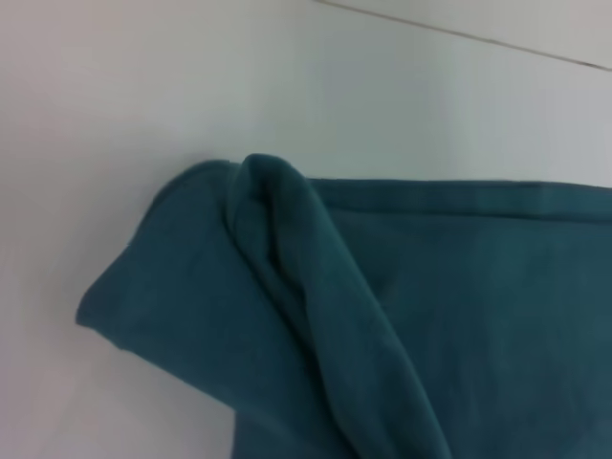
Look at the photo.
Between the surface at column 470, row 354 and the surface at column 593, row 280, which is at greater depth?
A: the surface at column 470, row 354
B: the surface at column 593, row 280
B
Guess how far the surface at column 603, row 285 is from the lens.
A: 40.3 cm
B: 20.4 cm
A
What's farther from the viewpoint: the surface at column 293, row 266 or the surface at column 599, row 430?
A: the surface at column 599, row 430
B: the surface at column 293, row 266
A
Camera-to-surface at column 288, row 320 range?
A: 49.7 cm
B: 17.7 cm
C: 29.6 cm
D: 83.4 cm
C
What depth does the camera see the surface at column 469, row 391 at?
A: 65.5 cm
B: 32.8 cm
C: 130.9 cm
B
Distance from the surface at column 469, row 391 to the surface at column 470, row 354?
2.1 cm.
